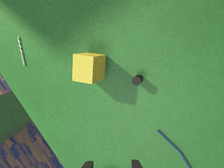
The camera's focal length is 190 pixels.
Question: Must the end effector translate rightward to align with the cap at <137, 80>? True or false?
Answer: True

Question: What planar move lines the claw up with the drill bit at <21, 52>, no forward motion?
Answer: 20.4cm to the left, 3.2cm up

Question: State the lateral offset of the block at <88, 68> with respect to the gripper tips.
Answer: 4.8cm to the left

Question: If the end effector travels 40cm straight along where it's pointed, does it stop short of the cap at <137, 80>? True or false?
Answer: False

